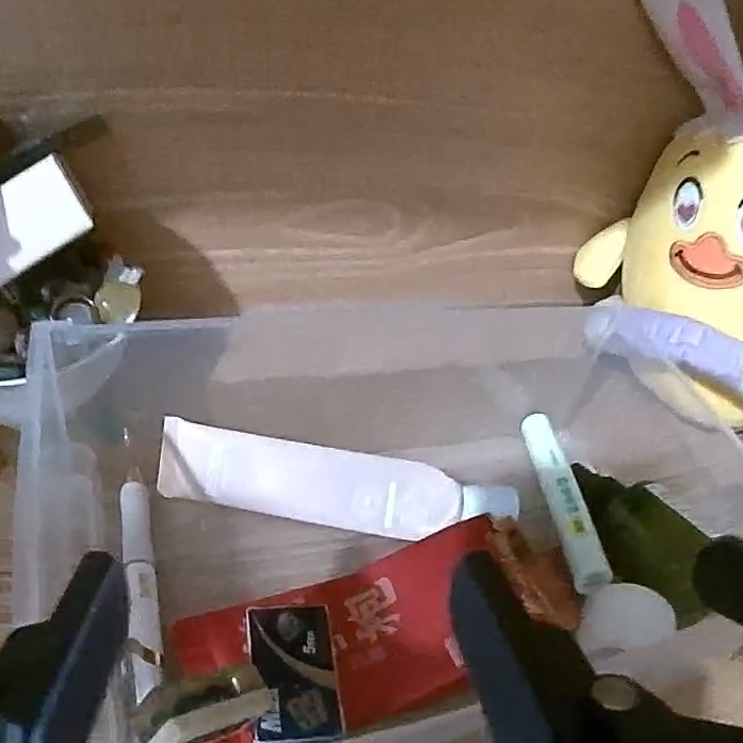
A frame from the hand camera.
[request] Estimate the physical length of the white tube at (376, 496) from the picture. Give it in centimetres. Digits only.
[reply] 12.7
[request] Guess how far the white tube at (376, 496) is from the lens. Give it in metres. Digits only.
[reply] 0.254
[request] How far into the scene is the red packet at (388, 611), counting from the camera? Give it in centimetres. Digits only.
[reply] 21.5
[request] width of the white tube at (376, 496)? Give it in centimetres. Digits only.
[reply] 3.0
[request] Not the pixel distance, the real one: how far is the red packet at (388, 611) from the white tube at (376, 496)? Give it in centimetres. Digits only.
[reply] 5.2
